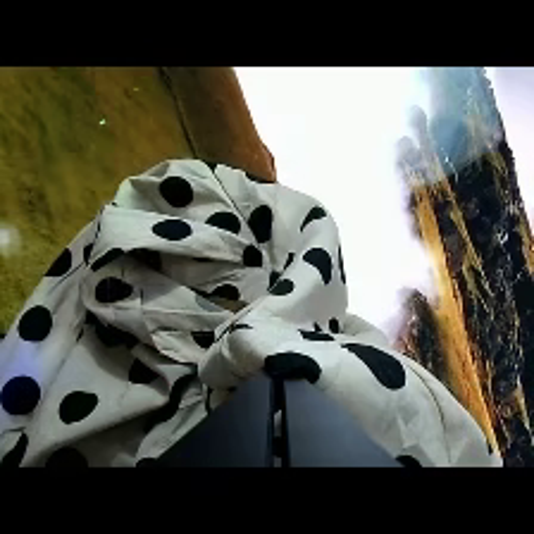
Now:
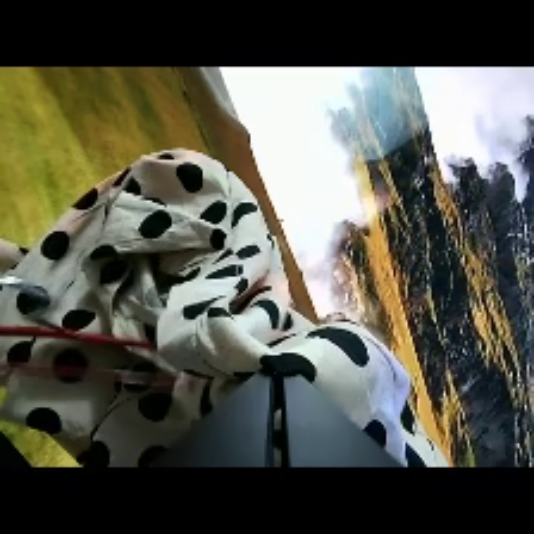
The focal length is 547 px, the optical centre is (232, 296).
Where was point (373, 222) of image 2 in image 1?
[444, 290]
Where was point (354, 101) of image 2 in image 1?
[417, 133]
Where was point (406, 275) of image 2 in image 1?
[489, 364]
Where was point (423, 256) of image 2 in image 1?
[510, 337]
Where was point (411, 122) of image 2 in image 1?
[491, 159]
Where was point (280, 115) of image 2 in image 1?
[324, 152]
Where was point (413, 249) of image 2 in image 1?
[498, 327]
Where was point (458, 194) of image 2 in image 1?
out of view
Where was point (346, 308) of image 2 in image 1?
hidden
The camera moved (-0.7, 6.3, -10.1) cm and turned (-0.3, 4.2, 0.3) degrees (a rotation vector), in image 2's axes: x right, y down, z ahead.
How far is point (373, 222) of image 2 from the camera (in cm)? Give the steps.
Same point in image 1: (444, 290)
Lens distortion: small
With the camera's turn undone = (444, 290) rotated by (0.3, -4.2, -0.3) degrees = (399, 286)
Disparity in y = 286 − 222 = 64 px
Pixels from centre = 286 − 296 = -10 px
Depth = (focal length × move down − pixels from centre × move ahead) / disparity = (547 × 6.3 − (-10) × (-10.1)) / 64 = (3446.1 − 101) / 64 = 3345.1 / 64 = 52.3 cm
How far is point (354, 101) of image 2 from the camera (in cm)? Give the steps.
Same point in image 1: (417, 133)
Lens distortion: small
With the camera's turn undone = (417, 133) rotated by (0.3, -4.2, -0.3) degrees = (373, 133)
Disparity in y = 133 − 101 = 32 px
Pixels from centre = 133 − 296 = -163 px
Depth = (focal length × move down − pixels from centre × move ahead) / disparity = (547 × 6.3 − (-163) × (-10.1)) / 32 = (3446.1 − 1646.3) / 32 = 1799.8 / 32 = 56.2 cm
